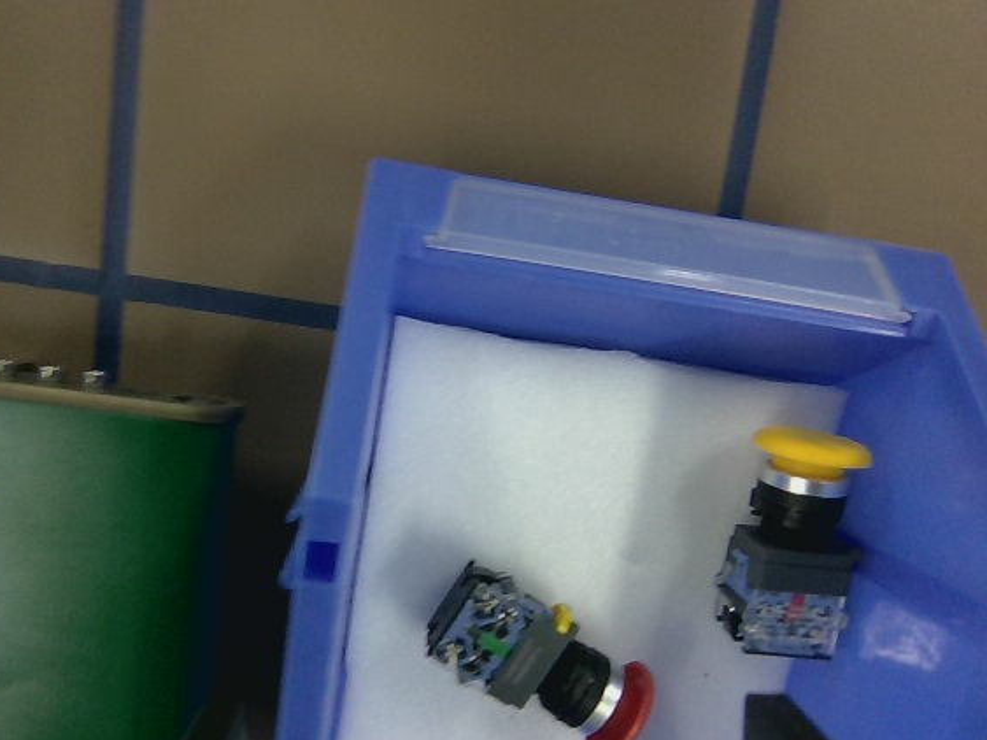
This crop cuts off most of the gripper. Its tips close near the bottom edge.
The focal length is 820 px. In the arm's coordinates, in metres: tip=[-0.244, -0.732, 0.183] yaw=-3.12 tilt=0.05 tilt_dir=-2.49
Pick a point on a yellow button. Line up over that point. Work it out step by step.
Yellow button: pixel (809, 455)
Going straight down, the gripper lands at: (448, 544)
Error right in the image ≈ 0.122 m
Error up in the image ≈ 0.033 m
Image right, in the arm's axes = (cos(yaw), sin(yaw)) = (cos(-3.12), sin(-3.12)) = (-1.000, -0.022)
Image up, in the arm's axes = (-sin(yaw), cos(yaw)) = (0.022, -1.000)
Move = error right · image right + error up · image up = 0.122 · (-1.000, -0.022) + 0.033 · (0.022, -1.000) = (-0.121, -0.036) m
Target = tip + move = (-0.244, -0.732) + (-0.121, -0.036) = (-0.365, -0.768) m
Distance to move = √((-0.121)² + (-0.036)²) = 0.126 m
Lined up already (within 0.02 m)? 0.126 ≥ 0.02, so no
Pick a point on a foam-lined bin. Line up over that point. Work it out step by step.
Foam-lined bin: pixel (560, 363)
Going straight down, the gripper lands at: (448, 544)
Error right in the image ≈ 0.041 m
Error up in the image ≈ 0.066 m
Image right, in the arm's axes = (cos(yaw), sin(yaw)) = (cos(-3.12), sin(-3.12)) = (-1.000, -0.022)
Image up, in the arm's axes = (-sin(yaw), cos(yaw)) = (0.022, -1.000)
Move = error right · image right + error up · image up = 0.041 · (-1.000, -0.022) + 0.066 · (0.022, -1.000) = (-0.040, -0.067) m
Target = tip + move = (-0.244, -0.732) + (-0.040, -0.067) = (-0.284, -0.799) m
Distance to move = √((-0.040)² + (-0.067)²) = 0.078 m
Lined up already (within 0.02 m)? 0.078 ≥ 0.02, so no
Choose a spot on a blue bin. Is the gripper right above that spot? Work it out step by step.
Blue bin: pixel (872, 320)
Going straight down, the gripper lands at: (448, 544)
Error right in the image ≈ 0.137 m
Error up in the image ≈ 0.079 m
Image right, in the arm's axes = (cos(yaw), sin(yaw)) = (cos(-3.12), sin(-3.12)) = (-1.000, -0.022)
Image up, in the arm's axes = (-sin(yaw), cos(yaw)) = (0.022, -1.000)
Move = error right · image right + error up · image up = 0.137 · (-1.000, -0.022) + 0.079 · (0.022, -1.000) = (-0.135, -0.082) m
Target = tip + move = (-0.244, -0.732) + (-0.135, -0.082) = (-0.379, -0.814) m
Distance to move = √((-0.135)² + (-0.082)²) = 0.158 m
Lined up (within 0.02 m)? 0.158 ≥ 0.02, so no
